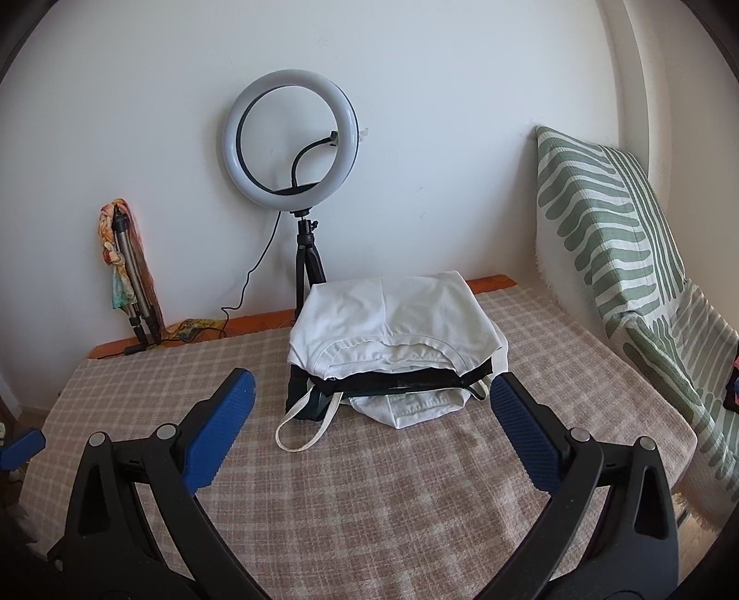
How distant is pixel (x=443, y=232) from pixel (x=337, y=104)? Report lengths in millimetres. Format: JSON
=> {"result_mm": 363}
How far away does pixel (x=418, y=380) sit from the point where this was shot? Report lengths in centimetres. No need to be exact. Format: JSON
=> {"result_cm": 34}
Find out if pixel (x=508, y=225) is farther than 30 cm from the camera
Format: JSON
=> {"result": true}
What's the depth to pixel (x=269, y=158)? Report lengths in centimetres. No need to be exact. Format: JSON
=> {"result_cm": 46}
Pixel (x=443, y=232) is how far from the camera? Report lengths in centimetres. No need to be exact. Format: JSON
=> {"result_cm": 61}
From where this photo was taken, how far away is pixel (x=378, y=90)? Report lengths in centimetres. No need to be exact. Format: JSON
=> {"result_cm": 45}
